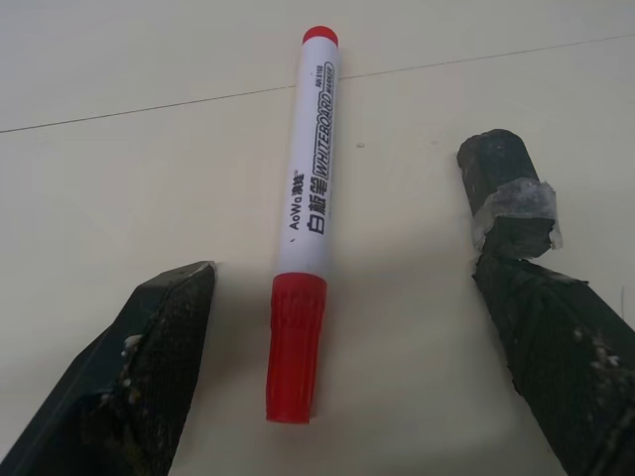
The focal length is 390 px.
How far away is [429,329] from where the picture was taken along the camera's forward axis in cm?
9.7

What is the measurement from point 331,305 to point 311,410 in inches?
0.99

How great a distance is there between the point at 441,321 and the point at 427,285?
0.010m

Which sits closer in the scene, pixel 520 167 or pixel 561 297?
pixel 561 297

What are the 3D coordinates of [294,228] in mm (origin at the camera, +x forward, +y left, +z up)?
(100, 6, 3)

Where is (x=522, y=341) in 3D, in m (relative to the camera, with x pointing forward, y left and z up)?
(0.078, -0.041, -0.020)

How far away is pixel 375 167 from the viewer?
122 millimetres

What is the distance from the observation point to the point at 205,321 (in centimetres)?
9.2

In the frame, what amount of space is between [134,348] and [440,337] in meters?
0.069

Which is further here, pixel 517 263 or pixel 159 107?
pixel 159 107

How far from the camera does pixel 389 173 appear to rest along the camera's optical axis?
4.77 inches

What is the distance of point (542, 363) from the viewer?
0.072 meters

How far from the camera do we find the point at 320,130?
11.6 centimetres

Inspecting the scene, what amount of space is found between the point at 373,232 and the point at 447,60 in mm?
82

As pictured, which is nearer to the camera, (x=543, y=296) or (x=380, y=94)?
(x=543, y=296)

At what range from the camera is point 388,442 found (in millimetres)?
84

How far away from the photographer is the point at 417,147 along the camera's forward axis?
0.416ft
